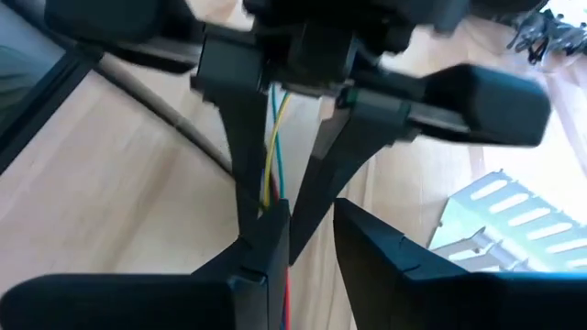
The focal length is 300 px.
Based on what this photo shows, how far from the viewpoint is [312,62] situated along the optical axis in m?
0.11

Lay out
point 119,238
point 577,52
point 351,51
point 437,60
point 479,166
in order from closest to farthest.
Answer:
point 351,51, point 119,238, point 479,166, point 437,60, point 577,52

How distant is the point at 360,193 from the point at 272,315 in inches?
6.14

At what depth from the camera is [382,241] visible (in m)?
0.07

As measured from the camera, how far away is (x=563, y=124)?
0.31 m

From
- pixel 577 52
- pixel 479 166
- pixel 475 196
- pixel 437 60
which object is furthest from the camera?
pixel 577 52

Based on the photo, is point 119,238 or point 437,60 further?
point 437,60

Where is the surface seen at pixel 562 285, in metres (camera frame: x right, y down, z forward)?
(0.031, 0.014, 0.034)

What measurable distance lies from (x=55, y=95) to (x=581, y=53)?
57.0cm

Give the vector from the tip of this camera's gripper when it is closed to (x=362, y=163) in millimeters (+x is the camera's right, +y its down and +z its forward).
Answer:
(21, -19, 26)

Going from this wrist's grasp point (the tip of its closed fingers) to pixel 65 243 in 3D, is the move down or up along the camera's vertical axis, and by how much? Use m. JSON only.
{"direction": "down", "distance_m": 0.024}

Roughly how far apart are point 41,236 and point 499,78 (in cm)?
22.9

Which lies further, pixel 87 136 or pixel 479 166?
pixel 479 166

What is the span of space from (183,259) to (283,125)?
0.384 feet

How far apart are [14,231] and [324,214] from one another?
160 mm

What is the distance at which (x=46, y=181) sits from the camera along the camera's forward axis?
168 millimetres

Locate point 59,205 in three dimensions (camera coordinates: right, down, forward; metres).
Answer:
(-0.131, 0.024, 0.163)

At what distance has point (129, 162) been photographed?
0.18 m

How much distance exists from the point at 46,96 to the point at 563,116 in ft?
1.54

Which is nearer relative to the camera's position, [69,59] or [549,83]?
[69,59]

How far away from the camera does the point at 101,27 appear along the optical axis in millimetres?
102

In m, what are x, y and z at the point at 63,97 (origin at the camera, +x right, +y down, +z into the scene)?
(-0.152, -0.044, 0.193)

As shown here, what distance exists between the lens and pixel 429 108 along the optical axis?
12.3 cm

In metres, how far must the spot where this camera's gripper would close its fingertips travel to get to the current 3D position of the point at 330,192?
0.03

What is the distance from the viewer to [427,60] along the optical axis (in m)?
0.31

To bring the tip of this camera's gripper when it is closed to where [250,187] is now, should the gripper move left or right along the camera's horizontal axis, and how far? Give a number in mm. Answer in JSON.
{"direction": "left", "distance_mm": 31}

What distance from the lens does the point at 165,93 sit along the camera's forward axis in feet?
0.71
